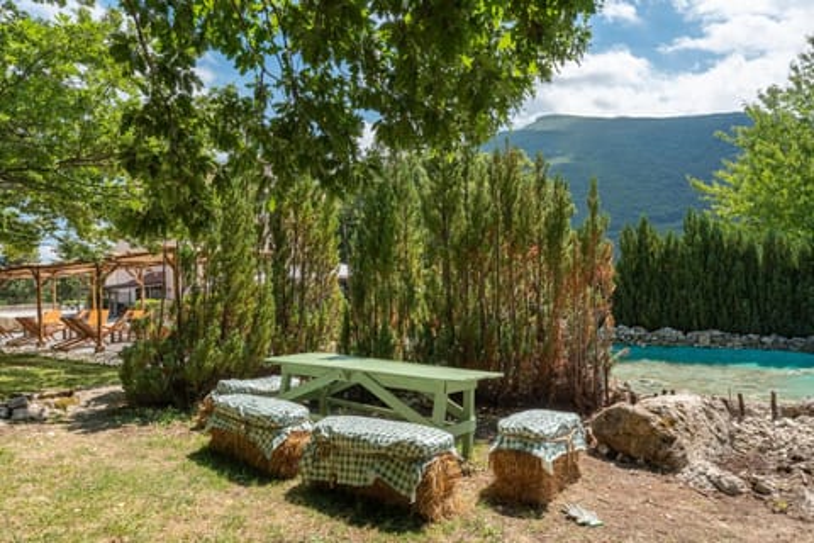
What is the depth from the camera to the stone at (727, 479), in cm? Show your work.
Opposite edges: (706, 472), (747, 492)
Real span across the line of sight ~ 40.4 cm
Apparent span = sqrt((747 - 706)**2 + (492 - 472)**2) = 46 px
Focal length ~ 520 px
Distance = focal length * real span / apparent span = 520 * 40.4 / 46 = 456.7 cm
